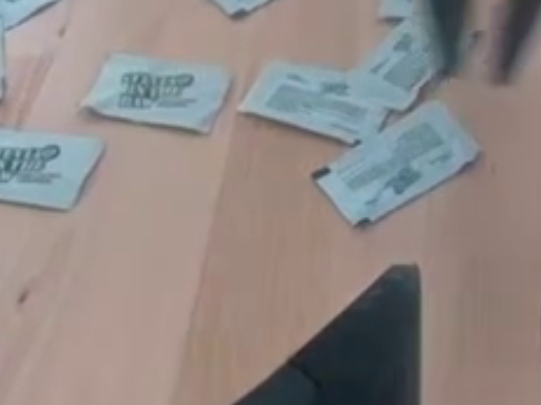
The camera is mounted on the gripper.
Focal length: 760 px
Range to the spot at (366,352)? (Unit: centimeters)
7.6 cm.
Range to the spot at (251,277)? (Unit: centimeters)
28.2 cm.
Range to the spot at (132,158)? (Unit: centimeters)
32.9 cm.
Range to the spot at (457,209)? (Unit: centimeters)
28.0 cm.
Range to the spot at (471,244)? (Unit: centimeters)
27.0 cm.
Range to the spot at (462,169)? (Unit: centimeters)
29.0 cm.
